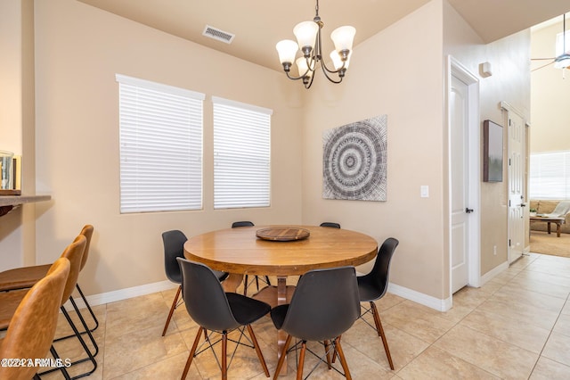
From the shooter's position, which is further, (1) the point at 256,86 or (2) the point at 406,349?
(1) the point at 256,86

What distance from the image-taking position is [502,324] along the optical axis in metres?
2.19

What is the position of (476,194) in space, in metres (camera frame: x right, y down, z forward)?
(2.26, 0.05, 2.96)

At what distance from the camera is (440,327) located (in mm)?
2156

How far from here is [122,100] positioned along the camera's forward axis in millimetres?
2742

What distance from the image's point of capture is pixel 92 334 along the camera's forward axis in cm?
204

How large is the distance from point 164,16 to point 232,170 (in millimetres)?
1894

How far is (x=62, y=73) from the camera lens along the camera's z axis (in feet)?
8.02

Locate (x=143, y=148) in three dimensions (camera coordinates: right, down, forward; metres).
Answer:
(-1.61, -0.47, 2.87)

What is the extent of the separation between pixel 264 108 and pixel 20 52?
101 inches

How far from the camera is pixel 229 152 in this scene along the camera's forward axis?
3.51 meters

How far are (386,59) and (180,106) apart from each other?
2.55 meters

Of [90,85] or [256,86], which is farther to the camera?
[256,86]

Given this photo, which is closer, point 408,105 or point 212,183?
point 408,105

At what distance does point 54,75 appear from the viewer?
2410mm

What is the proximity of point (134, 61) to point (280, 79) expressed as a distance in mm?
2008

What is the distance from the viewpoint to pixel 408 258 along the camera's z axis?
109 inches

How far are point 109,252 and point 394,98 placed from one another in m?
3.56

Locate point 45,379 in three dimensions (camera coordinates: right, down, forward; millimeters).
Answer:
(-1506, 1192, 1581)

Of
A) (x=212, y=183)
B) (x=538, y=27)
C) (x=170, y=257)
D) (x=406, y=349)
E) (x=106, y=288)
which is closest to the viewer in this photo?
(x=406, y=349)

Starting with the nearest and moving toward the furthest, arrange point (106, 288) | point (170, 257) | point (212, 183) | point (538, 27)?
1. point (170, 257)
2. point (106, 288)
3. point (212, 183)
4. point (538, 27)

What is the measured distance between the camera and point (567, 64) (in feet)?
15.8

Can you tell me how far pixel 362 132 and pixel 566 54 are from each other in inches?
197
